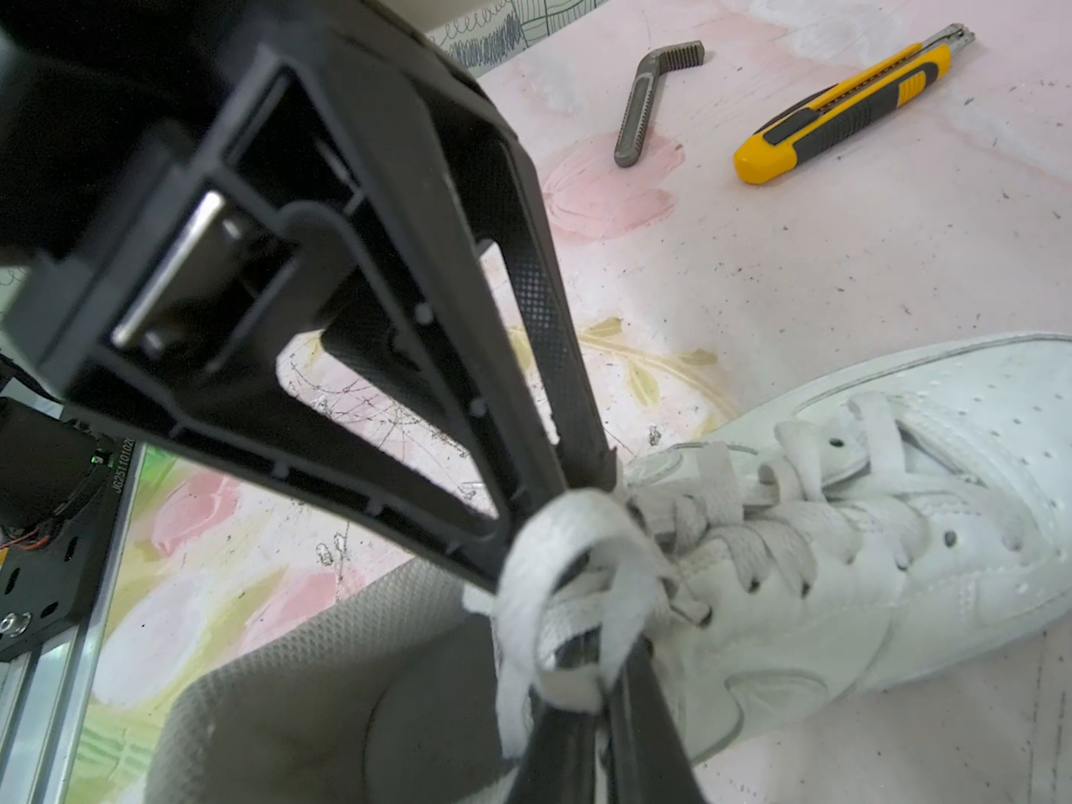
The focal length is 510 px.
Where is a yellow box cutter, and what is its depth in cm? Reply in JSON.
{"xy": [836, 111], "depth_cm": 29.3}
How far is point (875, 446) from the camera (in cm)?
13.8
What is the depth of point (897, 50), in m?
0.33
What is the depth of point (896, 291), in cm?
24.1
